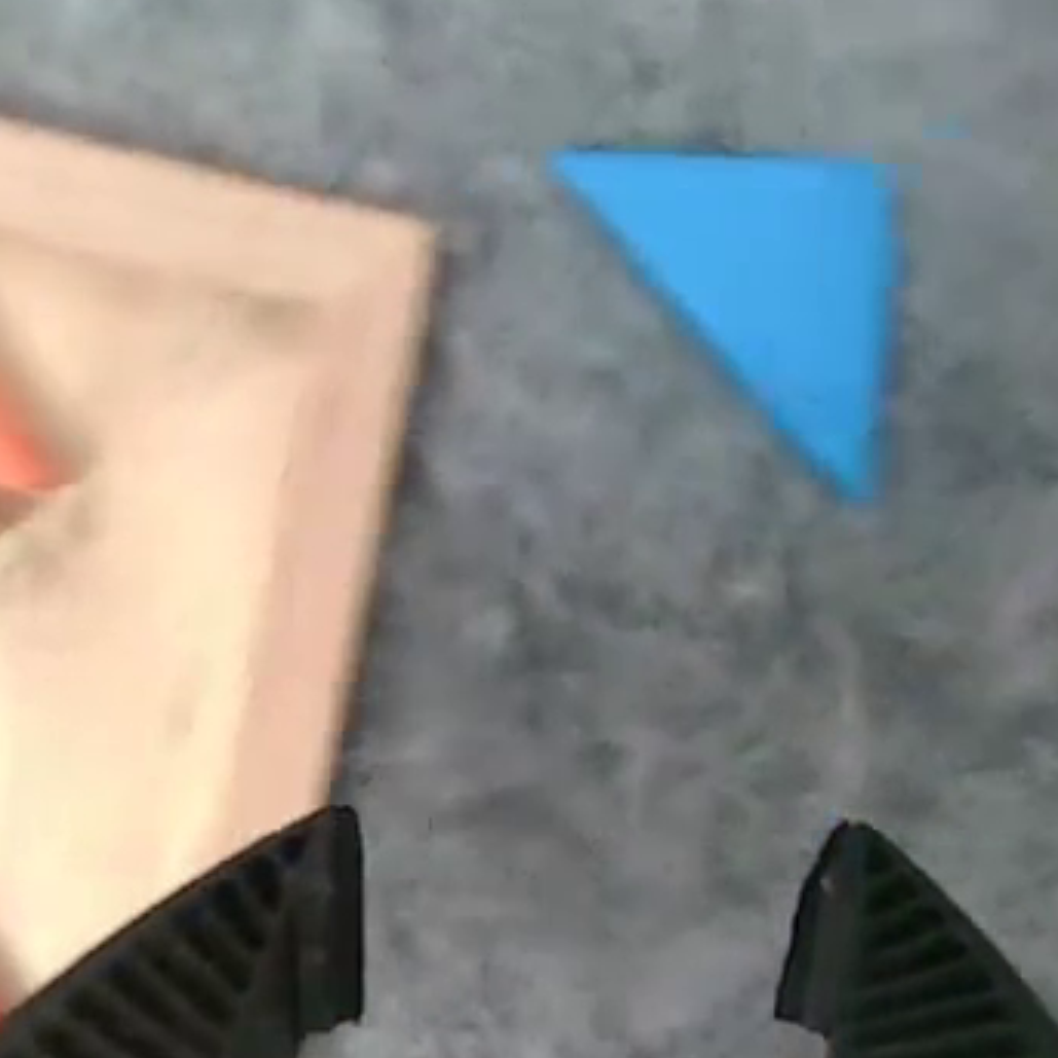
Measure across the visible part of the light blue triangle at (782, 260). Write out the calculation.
True span ≈ 2.5 cm
Edge pixels: (698, 336), (887, 167)
Span in pixels = √((887 − 698)² + (336 − 167)²) = 254 px
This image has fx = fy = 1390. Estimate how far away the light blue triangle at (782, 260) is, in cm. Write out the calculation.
Distance from the camera = focal length × true span / span in pixels = 1390 × 2.5 / 254 = 13.7 cm
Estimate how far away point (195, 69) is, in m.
0.14
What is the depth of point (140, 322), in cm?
14.6
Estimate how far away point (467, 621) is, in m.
0.15
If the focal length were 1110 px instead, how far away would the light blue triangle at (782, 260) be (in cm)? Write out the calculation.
Distance from the camera = focal length × true span / span in pixels = 1110 × 2.5 / 254 = 10.9 cm
